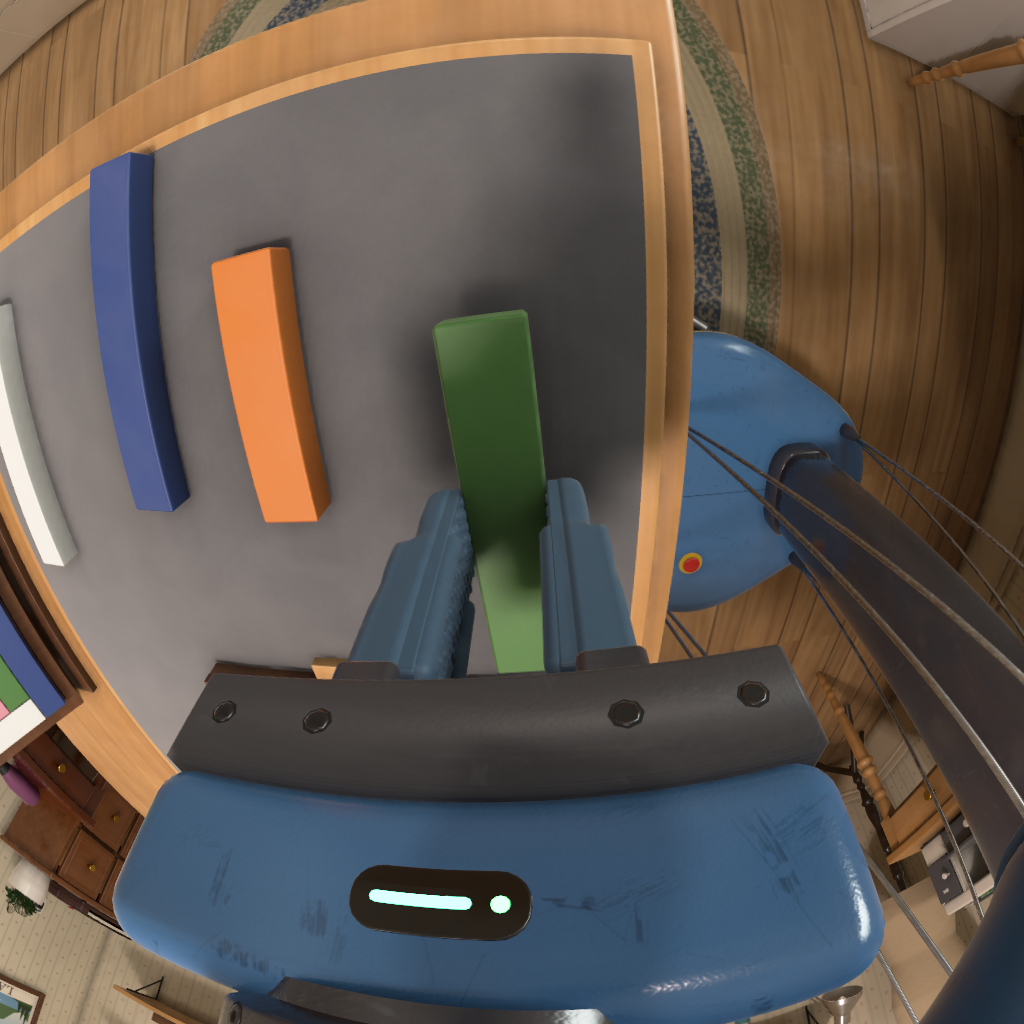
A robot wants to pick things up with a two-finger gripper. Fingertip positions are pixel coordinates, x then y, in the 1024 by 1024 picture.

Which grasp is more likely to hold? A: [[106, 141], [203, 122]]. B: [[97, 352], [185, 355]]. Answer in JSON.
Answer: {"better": "B", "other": "misses"}

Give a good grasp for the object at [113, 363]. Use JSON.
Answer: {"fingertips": [[95, 368], [190, 323]]}

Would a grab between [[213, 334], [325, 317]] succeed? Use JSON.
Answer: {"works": true}

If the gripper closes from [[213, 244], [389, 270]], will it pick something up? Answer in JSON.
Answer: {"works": false, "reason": "off_balance"}

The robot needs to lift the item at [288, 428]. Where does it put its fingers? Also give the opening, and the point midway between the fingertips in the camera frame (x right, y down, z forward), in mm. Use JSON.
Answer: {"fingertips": [[226, 394], [332, 379]], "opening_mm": 48, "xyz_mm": [-89, -47, 163]}

